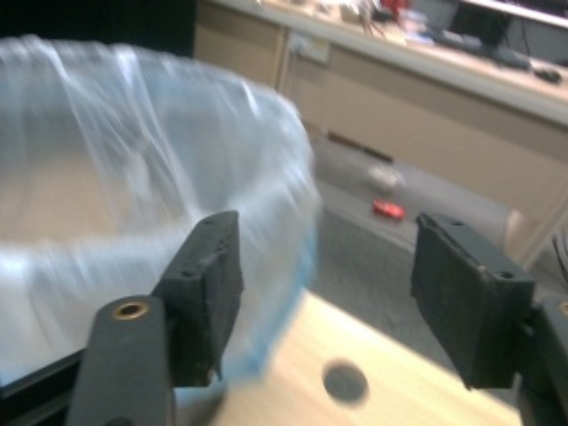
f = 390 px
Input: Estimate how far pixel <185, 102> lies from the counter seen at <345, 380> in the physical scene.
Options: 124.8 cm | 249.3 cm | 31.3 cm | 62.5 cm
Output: 31.3 cm
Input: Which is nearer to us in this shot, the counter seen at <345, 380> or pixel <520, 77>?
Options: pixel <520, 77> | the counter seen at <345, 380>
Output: the counter seen at <345, 380>
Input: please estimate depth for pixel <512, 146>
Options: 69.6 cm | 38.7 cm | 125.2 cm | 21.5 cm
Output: 125.2 cm
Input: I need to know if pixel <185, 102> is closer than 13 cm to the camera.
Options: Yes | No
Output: No
